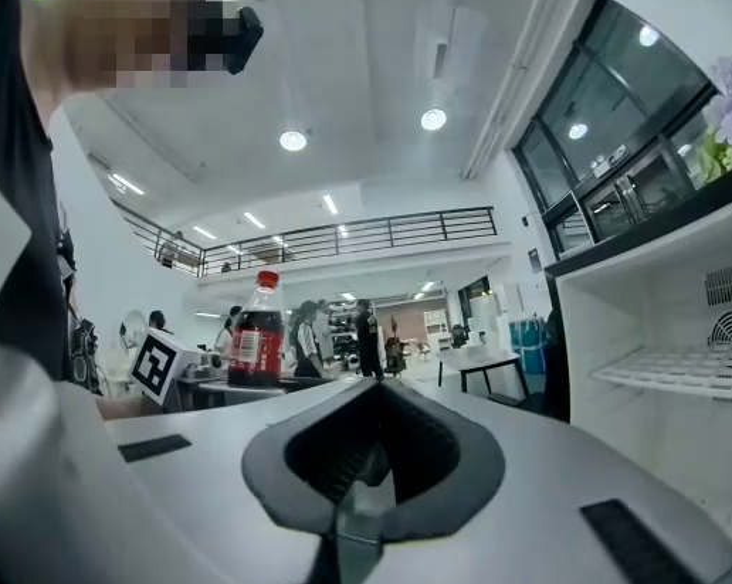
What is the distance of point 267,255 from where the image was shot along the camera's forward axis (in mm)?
5003

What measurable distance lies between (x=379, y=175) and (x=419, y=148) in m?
1.159

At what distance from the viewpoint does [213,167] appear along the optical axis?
3938 millimetres

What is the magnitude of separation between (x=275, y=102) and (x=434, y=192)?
389.8 cm

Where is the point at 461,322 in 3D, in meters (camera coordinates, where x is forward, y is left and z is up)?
(5.241, -2.463, -0.818)

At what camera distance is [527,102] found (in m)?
2.253

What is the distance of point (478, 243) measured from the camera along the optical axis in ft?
13.582

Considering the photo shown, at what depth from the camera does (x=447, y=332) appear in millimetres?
5188

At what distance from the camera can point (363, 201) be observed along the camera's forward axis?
489.5 cm

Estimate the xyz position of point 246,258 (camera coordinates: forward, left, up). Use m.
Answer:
(5.070, 3.045, 0.804)

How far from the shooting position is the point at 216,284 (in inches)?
177.33

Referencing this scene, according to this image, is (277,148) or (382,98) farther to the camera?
(277,148)

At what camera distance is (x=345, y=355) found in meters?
3.988

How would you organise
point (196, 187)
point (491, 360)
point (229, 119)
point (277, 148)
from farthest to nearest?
point (196, 187) > point (277, 148) > point (229, 119) > point (491, 360)

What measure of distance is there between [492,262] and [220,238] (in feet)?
23.983

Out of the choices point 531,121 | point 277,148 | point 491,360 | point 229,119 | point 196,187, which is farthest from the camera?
point 196,187

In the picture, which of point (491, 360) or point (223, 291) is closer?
point (491, 360)

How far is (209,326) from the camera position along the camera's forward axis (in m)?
4.628

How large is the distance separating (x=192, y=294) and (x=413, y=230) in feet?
17.289

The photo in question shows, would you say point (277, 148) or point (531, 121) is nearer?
point (531, 121)

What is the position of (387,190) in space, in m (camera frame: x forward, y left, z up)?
(4.875, -0.517, 2.471)

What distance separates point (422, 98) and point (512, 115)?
175.2cm

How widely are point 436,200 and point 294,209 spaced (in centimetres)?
351.1
